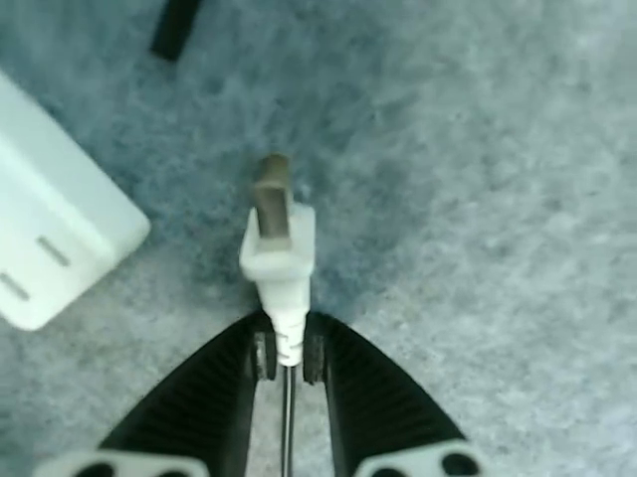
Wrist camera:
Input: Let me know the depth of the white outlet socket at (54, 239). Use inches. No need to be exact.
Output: I'd say 3 inches.
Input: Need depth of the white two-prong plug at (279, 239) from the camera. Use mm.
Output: It's about 88 millimetres away.
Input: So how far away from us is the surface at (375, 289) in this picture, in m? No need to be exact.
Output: It's about 0.11 metres away.
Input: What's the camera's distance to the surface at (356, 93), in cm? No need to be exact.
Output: Estimated at 10 centimetres.
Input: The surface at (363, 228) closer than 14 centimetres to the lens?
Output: yep
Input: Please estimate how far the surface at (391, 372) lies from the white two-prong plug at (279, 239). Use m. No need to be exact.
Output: Estimated: 0.04 metres.
